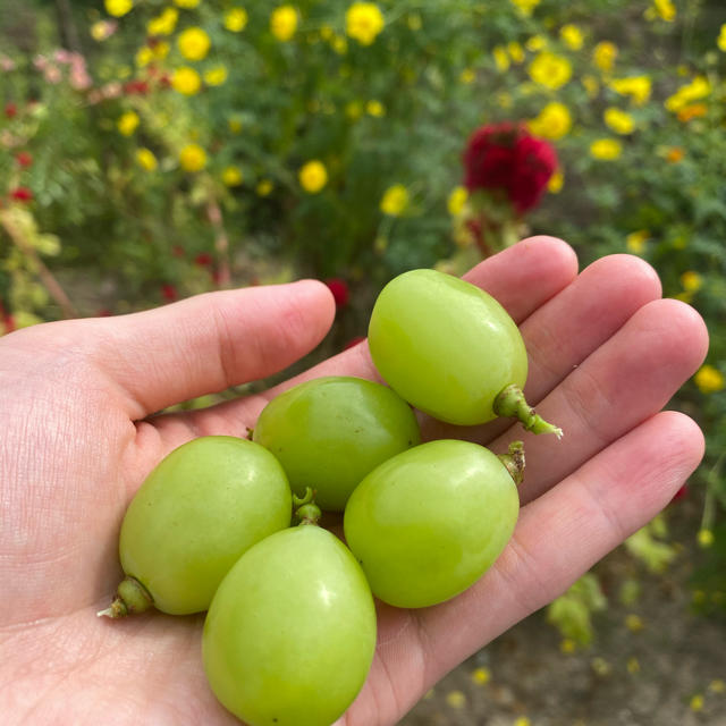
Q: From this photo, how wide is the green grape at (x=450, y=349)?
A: 25 mm
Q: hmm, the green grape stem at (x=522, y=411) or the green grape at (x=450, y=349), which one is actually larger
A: the green grape
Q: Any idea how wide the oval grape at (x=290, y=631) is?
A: 29 mm
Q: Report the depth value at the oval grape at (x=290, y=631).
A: 179 mm
